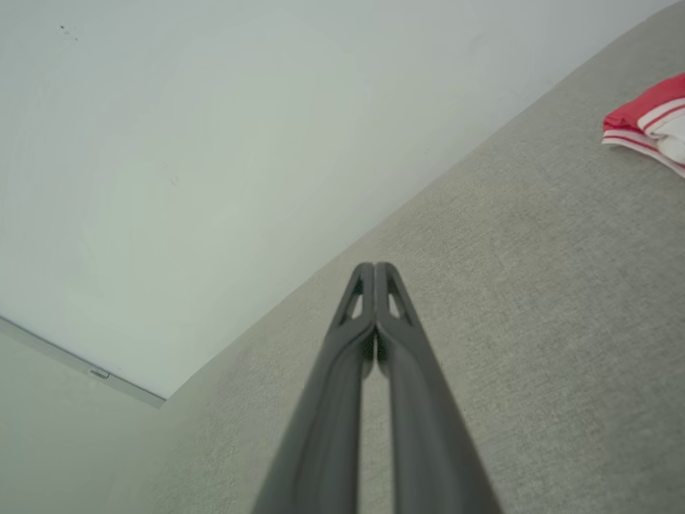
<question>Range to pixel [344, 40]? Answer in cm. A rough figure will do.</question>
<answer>About 53 centimetres.</answer>
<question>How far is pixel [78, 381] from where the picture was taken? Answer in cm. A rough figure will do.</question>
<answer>About 100 centimetres.</answer>
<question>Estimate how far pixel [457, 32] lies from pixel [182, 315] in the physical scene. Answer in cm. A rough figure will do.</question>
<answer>About 83 centimetres.</answer>
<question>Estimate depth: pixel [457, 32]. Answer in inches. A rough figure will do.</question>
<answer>About 20 inches.</answer>
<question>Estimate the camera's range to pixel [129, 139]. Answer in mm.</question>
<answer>About 656 millimetres.</answer>
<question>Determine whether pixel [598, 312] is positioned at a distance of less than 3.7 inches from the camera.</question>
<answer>No.</answer>
